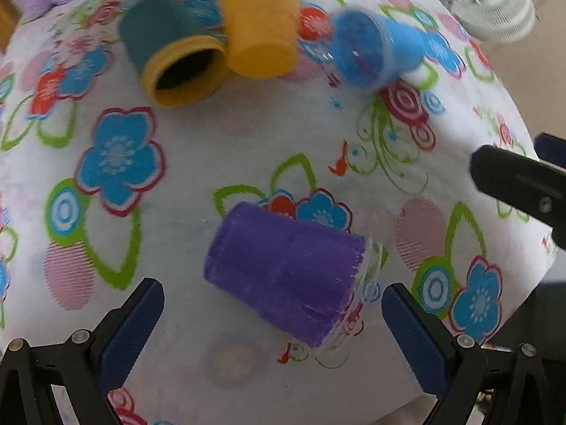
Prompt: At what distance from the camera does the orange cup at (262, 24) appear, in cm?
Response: 16.1 centimeters

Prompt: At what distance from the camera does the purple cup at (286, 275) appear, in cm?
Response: 12.0 centimeters

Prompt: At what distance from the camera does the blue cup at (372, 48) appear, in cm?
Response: 20.1 centimeters

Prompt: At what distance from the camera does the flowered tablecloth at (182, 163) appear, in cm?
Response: 19.1 centimeters

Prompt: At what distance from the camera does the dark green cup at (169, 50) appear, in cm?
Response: 14.7 centimeters

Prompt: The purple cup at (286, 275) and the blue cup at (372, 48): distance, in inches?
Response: 8.4 inches

